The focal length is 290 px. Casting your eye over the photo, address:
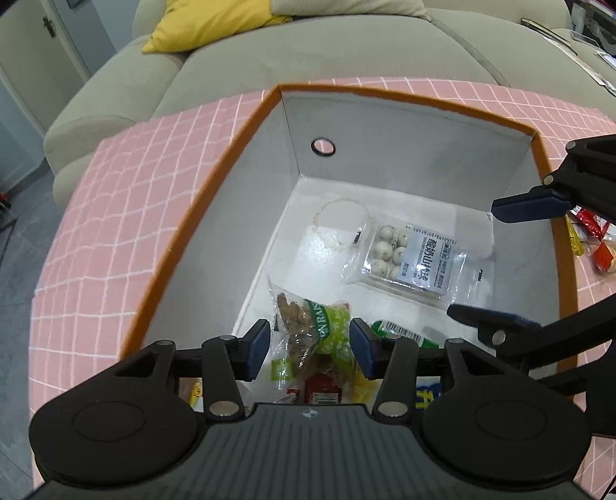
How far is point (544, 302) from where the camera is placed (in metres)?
0.125

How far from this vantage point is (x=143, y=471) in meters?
0.035

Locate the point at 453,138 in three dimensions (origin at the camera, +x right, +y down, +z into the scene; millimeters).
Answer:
(112, -93, 191)

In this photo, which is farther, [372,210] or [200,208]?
[372,210]

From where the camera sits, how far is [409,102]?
0.180 m

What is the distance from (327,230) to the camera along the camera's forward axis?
0.852 ft

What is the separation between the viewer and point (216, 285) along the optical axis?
187 millimetres

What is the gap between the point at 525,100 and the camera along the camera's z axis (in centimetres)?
33.9

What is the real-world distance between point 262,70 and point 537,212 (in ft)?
1.656

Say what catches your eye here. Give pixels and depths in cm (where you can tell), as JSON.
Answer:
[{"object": "faint ring stain", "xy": [340, 219]}, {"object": "raisin bag", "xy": [313, 332]}, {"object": "box", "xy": [215, 199], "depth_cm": 16.4}, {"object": "pink grid cloth", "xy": [116, 215], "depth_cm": 31.4}]

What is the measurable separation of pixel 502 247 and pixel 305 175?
0.670 feet

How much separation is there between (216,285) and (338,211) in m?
0.136

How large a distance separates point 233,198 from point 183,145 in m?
0.248

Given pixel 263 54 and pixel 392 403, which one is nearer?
pixel 392 403

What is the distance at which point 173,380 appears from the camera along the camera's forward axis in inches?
2.99

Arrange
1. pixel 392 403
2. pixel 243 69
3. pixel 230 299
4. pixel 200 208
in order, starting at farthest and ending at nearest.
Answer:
pixel 243 69 > pixel 230 299 > pixel 200 208 > pixel 392 403

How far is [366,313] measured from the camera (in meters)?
0.221

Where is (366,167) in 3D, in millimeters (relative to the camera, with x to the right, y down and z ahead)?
(53, -84, 256)
